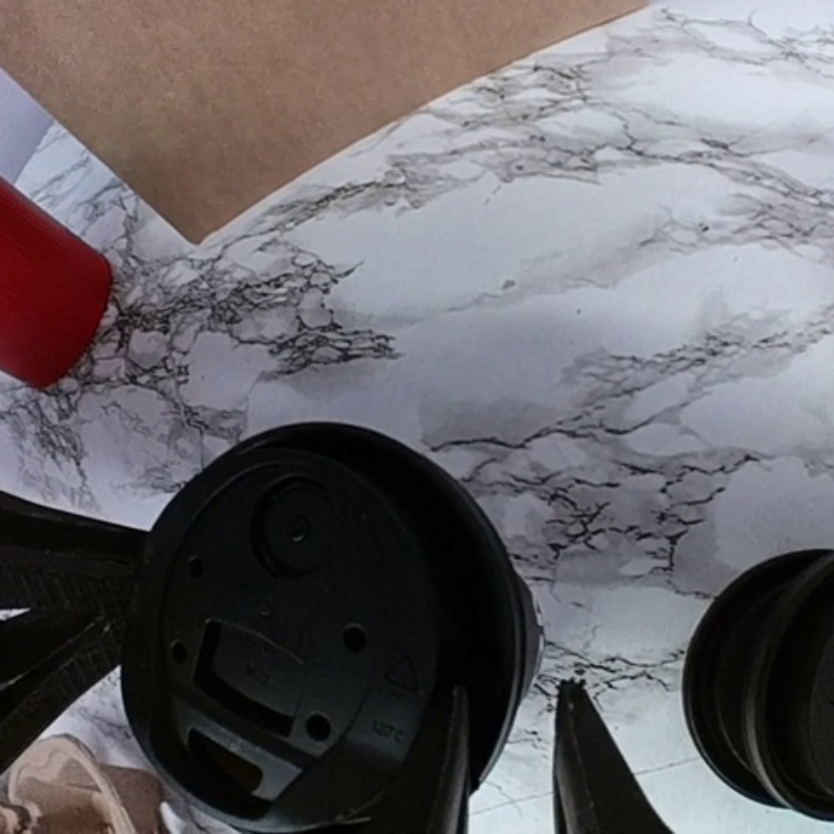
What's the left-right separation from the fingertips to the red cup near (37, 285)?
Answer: left 275 mm
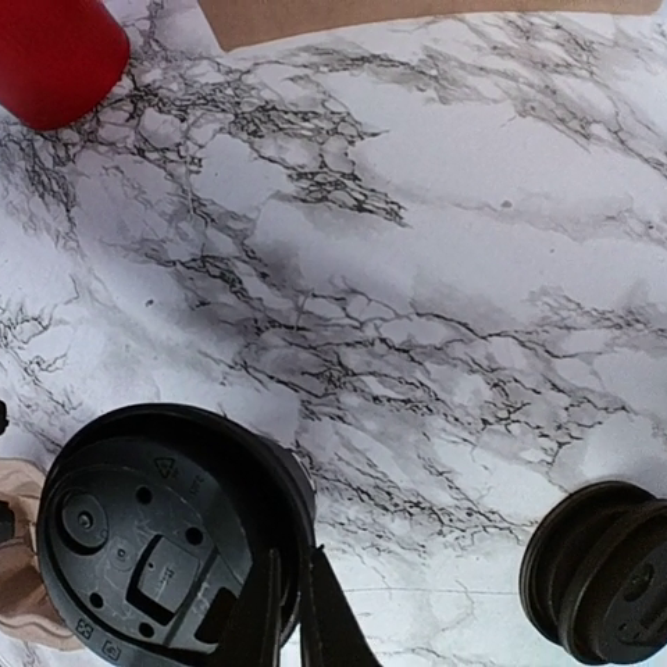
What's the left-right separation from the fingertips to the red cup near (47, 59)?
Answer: left 149 mm
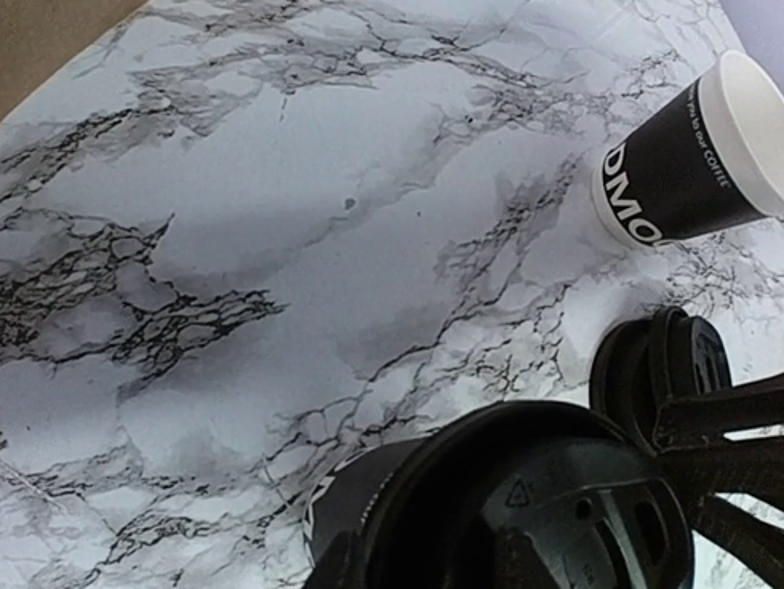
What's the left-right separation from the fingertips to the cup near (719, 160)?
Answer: right 135 mm
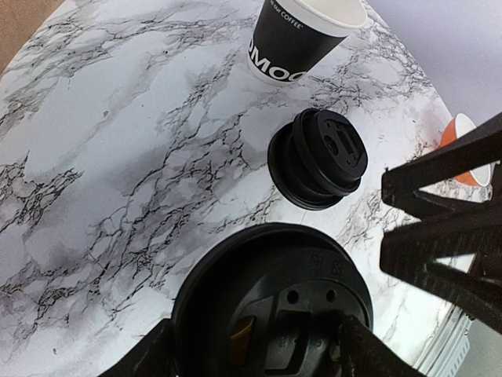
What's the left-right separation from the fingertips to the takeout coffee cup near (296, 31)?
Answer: right 31 mm
